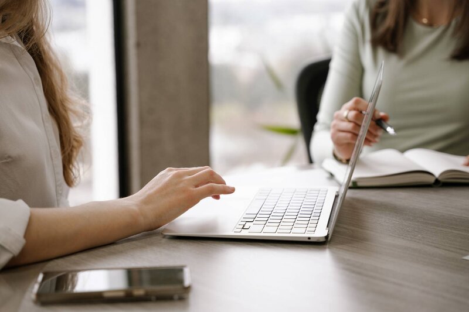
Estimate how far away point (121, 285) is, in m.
0.57
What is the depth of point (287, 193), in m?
0.86
